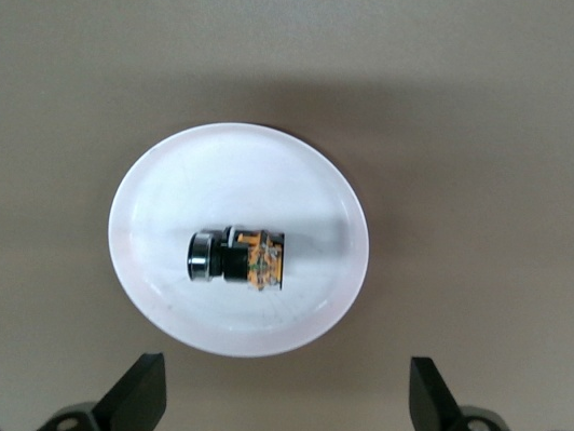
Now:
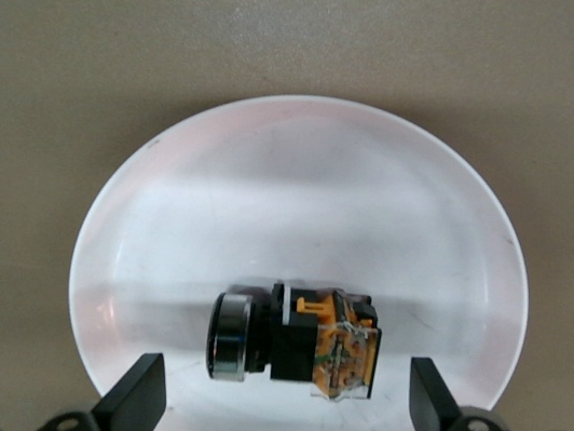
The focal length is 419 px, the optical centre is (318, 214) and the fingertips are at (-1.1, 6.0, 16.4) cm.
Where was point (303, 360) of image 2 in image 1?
[242, 268]
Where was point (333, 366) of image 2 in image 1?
[259, 271]
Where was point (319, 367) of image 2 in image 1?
[251, 271]
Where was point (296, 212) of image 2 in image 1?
[237, 185]
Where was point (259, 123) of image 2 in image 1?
[212, 137]
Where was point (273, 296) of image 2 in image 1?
[224, 233]
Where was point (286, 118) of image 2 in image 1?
[228, 134]
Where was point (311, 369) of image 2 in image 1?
[246, 273]
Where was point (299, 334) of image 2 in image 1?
[238, 253]
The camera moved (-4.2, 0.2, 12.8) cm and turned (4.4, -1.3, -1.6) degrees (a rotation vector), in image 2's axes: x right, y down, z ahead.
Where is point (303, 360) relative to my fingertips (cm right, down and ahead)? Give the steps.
Match in image 1: (242, 268)
Lens distortion: small
With the camera's turn undone = (242, 268) rotated by (-4.4, 1.3, 1.6) degrees = (249, 299)
Shift in y = 299 − 360 = -61 px
Pixels from centre = 299 − 214 = 85 px
Depth = (focal length × move down − pixels from centre × move ahead) ÷ shift = (419 × 0.2 − 85 × 12.8) ÷ (-61) = (83.8 − 1088) ÷ (-61) = -1004.2 ÷ (-61) = 16.5 cm
Right of the camera = (x − centre x) × depth ÷ focal length = (303 − 318) × 16.5 ÷ 419 = -0.6 cm
Down from the camera = (y − centre y) × depth ÷ focal length = (360 − 214) × 16.5 ÷ 419 = 5.7 cm
From the fingertips = (right, down, depth) − fingertips = (-0.6, 5.7, 16.5) − (-1.1, 6.0, 16.4) = (0.5, -0.3, 0.1) cm
Between the fingers? yes
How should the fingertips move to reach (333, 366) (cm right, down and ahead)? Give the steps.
Match in image 1: (259, 271)
Lens distortion: small
With the camera's turn undone = (259, 271) rotated by (-4.4, 1.3, 1.6) degrees = (266, 302)
Shift in x = 266 − 333 = -67 px
Pixels from centre = 266 − 318 = -52 px
Depth = (focal length × move right − pixels from centre × move ahead) ÷ shift = (419 × (-4.2) − (-52) × 12.8) ÷ (-67) = (-1759.8 − (-665.6)) ÷ (-67) = -1094.2 ÷ (-67) = 16.3 cm
Right of the camera = (x − centre x) × depth ÷ focal length = (333 − 318) × 16.3 ÷ 419 = 0.6 cm
Down from the camera = (y − centre y) × depth ÷ focal length = (366 − 214) × 16.3 ÷ 419 = 5.9 cm
From the fingertips = (right, down, depth) − fingertips = (0.6, 5.9, 16.3) − (-1.1, 6.0, 16.4) = (1.7, -0.1, -0.1) cm
Between the fingers? yes
